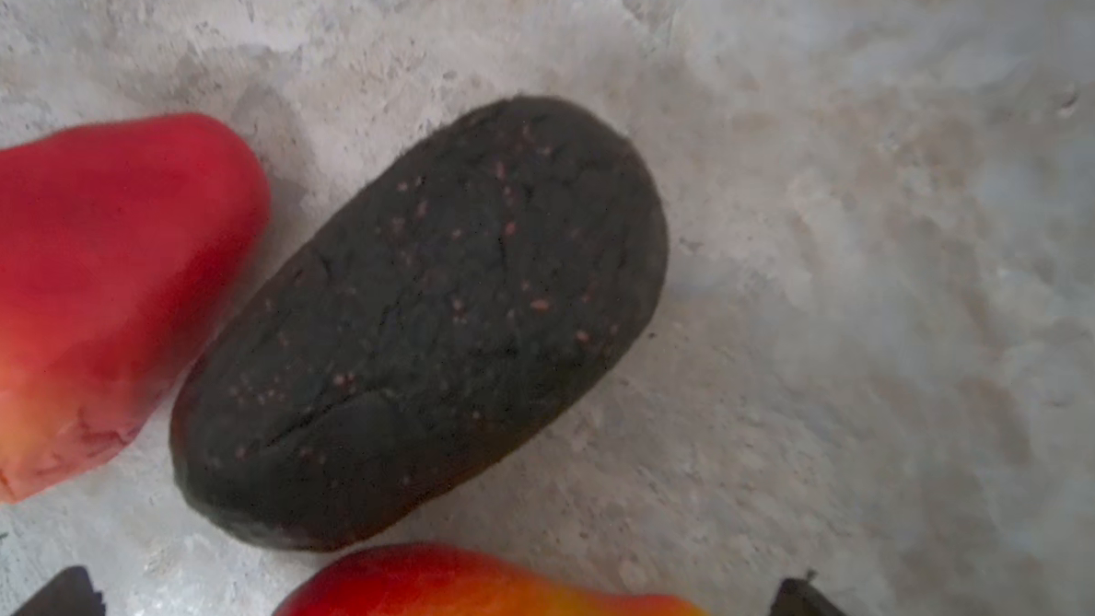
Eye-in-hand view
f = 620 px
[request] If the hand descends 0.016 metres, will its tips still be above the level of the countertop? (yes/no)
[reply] Yes.
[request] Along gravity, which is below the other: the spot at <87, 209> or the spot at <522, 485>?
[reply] The spot at <522, 485>.
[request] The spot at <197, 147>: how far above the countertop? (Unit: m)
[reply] Approximately 0.02 metres.
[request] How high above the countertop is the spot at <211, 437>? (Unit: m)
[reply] Approximately 0.04 metres.
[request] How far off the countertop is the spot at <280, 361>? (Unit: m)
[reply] Approximately 0.04 metres.
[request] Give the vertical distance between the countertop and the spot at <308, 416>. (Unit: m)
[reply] Approximately 0.04 metres.
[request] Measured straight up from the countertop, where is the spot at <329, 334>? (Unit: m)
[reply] Approximately 0.04 metres.
